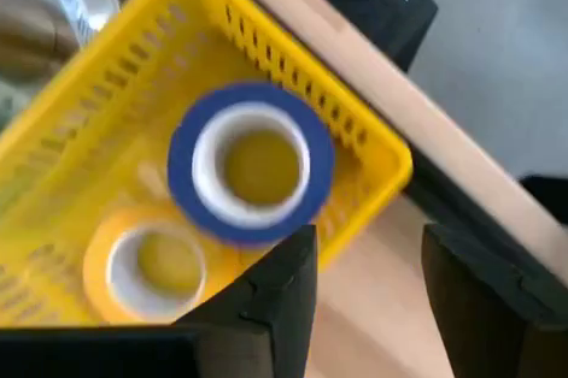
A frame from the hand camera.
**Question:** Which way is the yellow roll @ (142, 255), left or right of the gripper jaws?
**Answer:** Left

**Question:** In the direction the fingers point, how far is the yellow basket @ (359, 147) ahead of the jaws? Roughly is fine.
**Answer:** About 5 cm

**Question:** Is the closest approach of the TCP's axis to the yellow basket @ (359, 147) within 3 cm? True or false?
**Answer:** True

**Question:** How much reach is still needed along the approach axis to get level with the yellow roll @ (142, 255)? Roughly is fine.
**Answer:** About 6 cm

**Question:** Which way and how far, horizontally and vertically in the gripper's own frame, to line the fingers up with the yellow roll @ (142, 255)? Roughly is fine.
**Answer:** 10 cm to the left, then 5 cm down

